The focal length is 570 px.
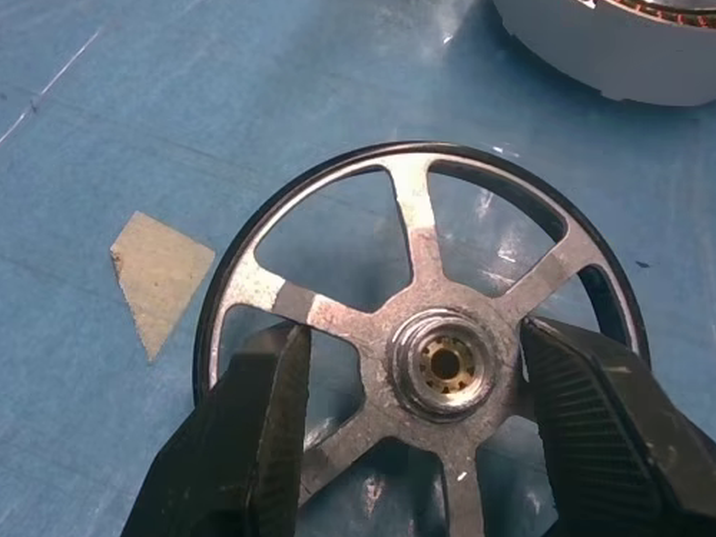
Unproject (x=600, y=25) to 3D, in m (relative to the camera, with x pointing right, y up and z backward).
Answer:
(0.061, 0.061, -0.143)

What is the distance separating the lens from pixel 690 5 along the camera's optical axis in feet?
0.463

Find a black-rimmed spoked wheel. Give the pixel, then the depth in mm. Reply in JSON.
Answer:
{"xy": [447, 363], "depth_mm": 100}

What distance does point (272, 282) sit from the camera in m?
0.102

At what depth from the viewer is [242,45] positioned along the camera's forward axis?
0.562 feet

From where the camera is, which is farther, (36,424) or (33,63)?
(33,63)

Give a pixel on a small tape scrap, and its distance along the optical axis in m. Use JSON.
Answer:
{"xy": [162, 275], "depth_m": 0.139}

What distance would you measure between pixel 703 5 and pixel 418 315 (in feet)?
0.372

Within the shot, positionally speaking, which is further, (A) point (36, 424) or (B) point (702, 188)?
(B) point (702, 188)

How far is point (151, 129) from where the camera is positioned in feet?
0.518

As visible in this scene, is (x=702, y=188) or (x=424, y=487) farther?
(x=702, y=188)

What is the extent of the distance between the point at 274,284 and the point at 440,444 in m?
0.042

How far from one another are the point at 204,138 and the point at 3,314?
6.8 centimetres

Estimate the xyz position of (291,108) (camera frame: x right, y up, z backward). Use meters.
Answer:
(-0.019, 0.046, -0.161)

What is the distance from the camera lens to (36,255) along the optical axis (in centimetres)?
14.1

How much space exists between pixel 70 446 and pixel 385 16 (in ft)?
0.491

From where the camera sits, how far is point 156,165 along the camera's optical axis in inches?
6.01

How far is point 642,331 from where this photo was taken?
0.352ft

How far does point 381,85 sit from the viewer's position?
0.545ft
